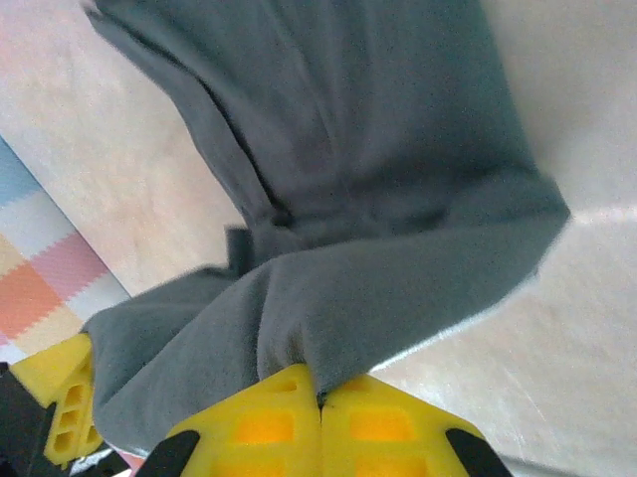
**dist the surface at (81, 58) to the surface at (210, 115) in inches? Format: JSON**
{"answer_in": 6.2}

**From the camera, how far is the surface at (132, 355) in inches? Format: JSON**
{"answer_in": 8.1}

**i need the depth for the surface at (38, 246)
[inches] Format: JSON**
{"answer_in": 24.9}

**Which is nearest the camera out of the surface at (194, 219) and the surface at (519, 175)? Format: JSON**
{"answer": "surface at (519, 175)"}

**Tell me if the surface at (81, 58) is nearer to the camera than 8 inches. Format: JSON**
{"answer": false}

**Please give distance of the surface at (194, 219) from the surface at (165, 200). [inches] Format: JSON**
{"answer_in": 1.6}

